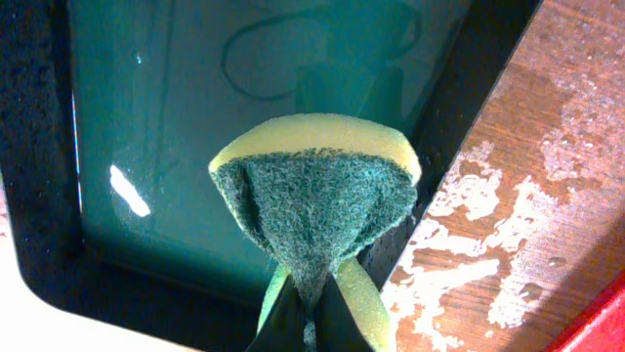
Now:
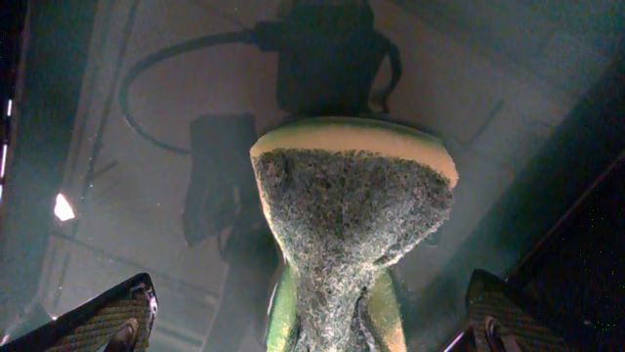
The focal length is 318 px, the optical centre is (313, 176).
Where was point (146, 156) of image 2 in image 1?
[142, 77]
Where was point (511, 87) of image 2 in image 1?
out of view
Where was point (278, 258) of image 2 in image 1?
hidden
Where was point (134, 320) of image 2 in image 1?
on the gripper
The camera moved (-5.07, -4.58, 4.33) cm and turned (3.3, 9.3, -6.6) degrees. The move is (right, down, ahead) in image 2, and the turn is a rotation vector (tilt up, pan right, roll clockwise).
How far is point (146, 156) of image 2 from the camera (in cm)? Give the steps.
Same point in image 1: (142, 77)
Lens distortion: small
Without the rotation = (142, 77) rotated by (-3.3, -9.3, 6.6) degrees = (86, 64)
Parallax in y = 64 − 156 = -92 px
Pixels from centre = 64 − 176 = -112 px
Depth = (focal length × move down − pixels from centre × move ahead) ÷ parallax = (318 × (-4.58) − (-112) × 4.33) ÷ (-92) = (-1456.44 − (-484.96)) ÷ (-92) = -971.48 ÷ (-92) = 10.6 cm
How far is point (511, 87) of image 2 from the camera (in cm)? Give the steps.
Same point in image 1: out of view, so can't triangulate
Estimated depth ≈ 9.5 cm
